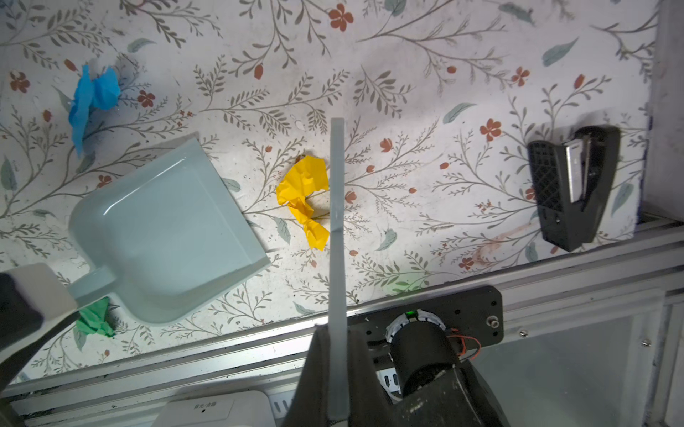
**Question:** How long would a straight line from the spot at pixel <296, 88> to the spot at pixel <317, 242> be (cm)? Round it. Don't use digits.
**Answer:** Fourteen centimetres.

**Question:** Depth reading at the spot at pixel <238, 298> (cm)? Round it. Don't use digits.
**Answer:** Twenty-six centimetres.

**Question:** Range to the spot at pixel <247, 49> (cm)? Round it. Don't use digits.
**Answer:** Twenty centimetres.

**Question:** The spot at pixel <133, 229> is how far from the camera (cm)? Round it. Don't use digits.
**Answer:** Twenty-three centimetres.

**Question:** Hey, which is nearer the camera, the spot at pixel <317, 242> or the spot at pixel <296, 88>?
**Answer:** The spot at pixel <296, 88>.

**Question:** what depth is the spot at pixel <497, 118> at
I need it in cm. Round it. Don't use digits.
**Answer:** Twenty-two centimetres.

